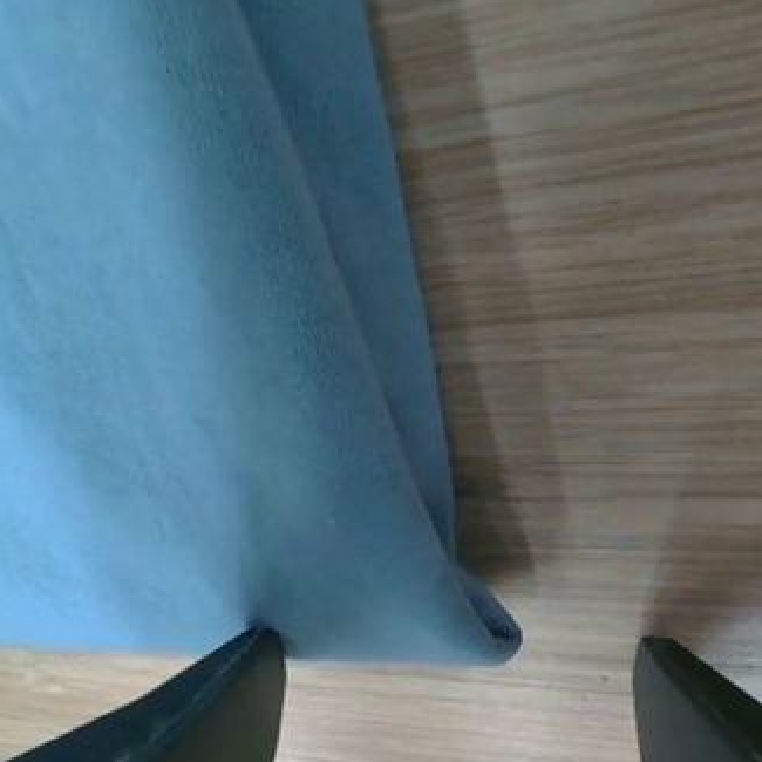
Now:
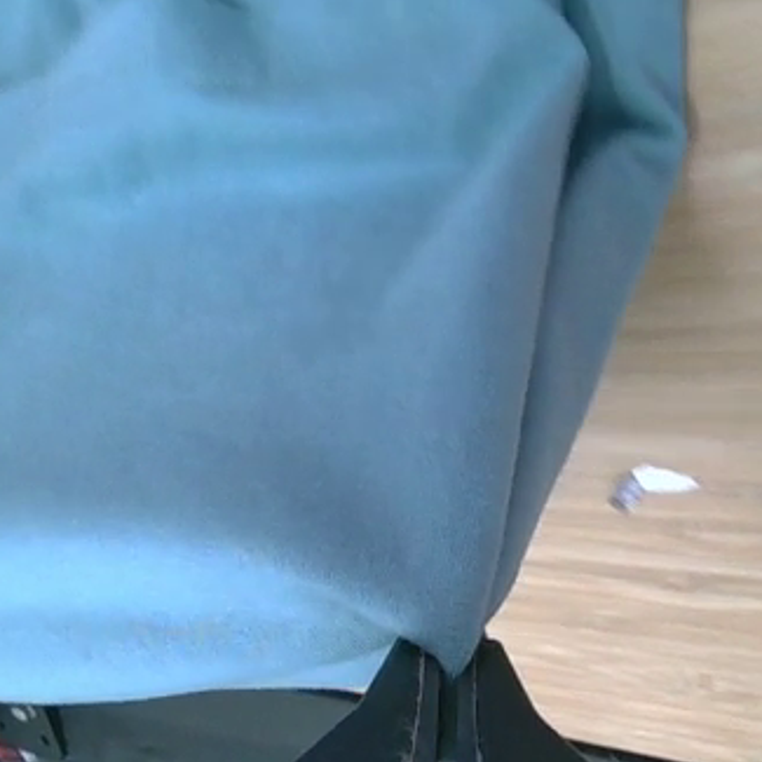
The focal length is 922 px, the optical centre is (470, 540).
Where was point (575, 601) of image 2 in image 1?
out of view
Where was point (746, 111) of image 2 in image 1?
[465, 757]
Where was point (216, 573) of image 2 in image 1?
out of view
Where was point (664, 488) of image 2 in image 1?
out of view
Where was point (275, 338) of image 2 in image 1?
out of view
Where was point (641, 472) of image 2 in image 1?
out of view
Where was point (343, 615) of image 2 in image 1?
out of view
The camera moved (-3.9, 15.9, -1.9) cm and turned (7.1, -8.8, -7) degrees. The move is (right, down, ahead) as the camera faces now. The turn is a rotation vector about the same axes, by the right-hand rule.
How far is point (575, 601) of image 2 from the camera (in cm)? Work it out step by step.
Same point in image 1: out of view, so can't triangulate
Estimated depth ≈ 27.9 cm
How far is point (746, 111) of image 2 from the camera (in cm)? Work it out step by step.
Same point in image 1: (465, 757)
Lens distortion: small
Without the rotation = (465, 757) rotated by (-7.1, 8.8, 7) degrees = (575, 891)
Parallax in y = 891 − 111 = 780 px
Pixels from centre = 891 − 540 = 351 px
Depth = (focal length × move down − pixels from centre × move ahead) ÷ parallax = (922 × 15.9 − 351 × (-1.9)) ÷ 780 = (14659.8 − (-666.9)) ÷ 780 = 15326.7 ÷ 780 = 19.6 cm
